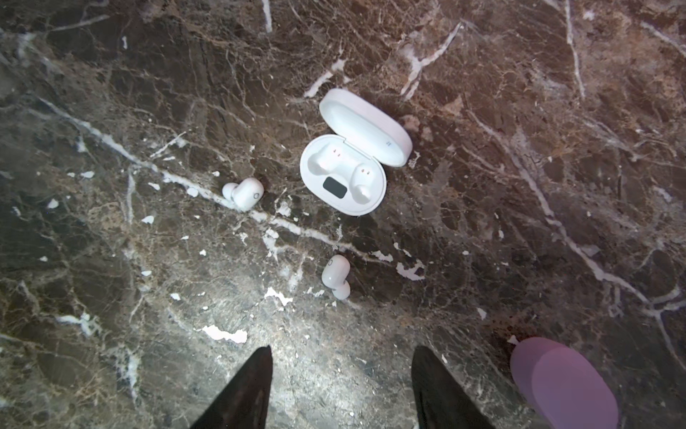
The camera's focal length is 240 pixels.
The spot at pixel x=431, y=323 appears at a camera distance of 0.170 m.
The depth at the spot at pixel x=71, y=283 is 0.169 m.
Judging by eye, the spot at pixel x=460, y=182 is 0.177 m from the camera.
The spot at pixel x=250, y=318 is at a depth of 0.169 m.
